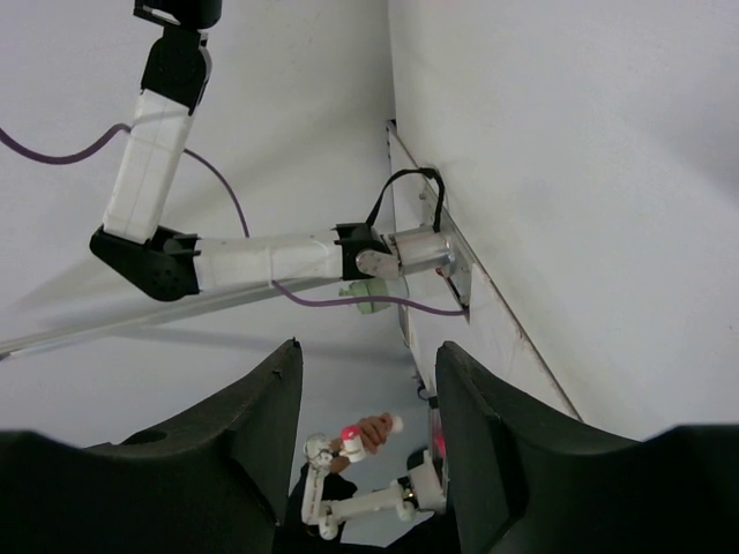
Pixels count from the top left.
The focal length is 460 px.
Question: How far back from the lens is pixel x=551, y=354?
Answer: about 44.4 cm

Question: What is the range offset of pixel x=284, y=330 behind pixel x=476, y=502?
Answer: about 115.3 cm

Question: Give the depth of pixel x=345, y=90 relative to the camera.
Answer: about 85.6 cm

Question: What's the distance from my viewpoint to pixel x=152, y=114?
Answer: about 48.8 cm

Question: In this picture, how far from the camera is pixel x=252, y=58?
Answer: about 78.2 cm

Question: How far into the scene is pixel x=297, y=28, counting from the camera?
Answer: about 76.6 cm

